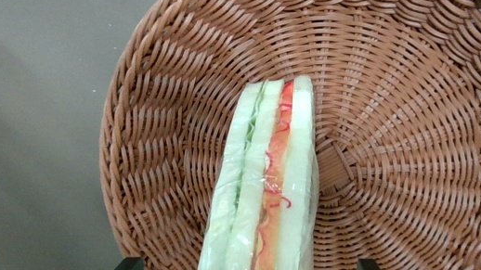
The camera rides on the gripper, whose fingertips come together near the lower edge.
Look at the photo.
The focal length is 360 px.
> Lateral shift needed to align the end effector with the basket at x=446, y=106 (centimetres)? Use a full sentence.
The left/right displacement of the basket at x=446, y=106 relative to the tool tip is 12.3 cm right.
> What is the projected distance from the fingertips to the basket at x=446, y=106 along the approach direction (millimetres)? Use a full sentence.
Along the gripper's pointing direction, the basket at x=446, y=106 lies ahead of the fingertips by 86 mm.
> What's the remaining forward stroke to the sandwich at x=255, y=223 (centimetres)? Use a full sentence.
Moving straight along its axis, the tool tip reaches the level of the sandwich at x=255, y=223 after 1.7 cm.
